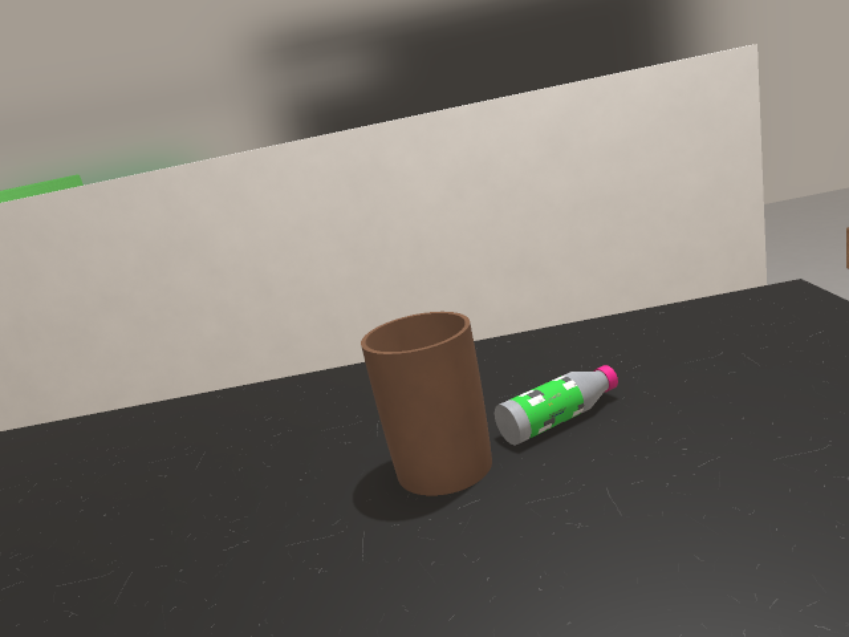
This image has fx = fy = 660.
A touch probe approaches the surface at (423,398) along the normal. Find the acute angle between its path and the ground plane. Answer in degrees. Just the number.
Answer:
1
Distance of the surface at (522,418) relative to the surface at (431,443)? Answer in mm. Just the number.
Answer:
121
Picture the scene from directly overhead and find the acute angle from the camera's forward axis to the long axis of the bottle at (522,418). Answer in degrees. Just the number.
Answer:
65
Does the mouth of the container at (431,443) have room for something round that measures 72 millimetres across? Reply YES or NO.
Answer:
YES.
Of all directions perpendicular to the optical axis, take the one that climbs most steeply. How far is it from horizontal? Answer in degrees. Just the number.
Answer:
72
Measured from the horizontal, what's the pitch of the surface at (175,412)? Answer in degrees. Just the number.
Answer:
0
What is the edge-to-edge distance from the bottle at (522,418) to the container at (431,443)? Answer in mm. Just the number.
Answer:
24
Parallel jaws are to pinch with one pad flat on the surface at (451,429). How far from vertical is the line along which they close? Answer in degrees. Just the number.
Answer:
88
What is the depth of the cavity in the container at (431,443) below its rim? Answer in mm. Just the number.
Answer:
156
